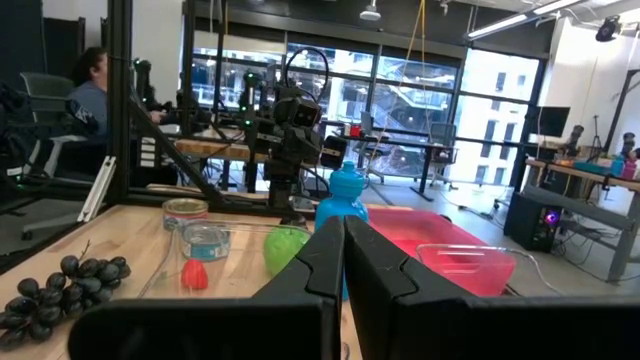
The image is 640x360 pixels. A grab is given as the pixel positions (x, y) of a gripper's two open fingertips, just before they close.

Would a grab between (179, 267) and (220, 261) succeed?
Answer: No

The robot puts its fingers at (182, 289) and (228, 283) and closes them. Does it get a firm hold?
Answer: No

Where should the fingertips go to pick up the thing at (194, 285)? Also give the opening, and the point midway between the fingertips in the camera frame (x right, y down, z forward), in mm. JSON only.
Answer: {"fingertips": [[172, 281], [214, 279]], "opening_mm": 55, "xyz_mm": [-172, 143, 449]}

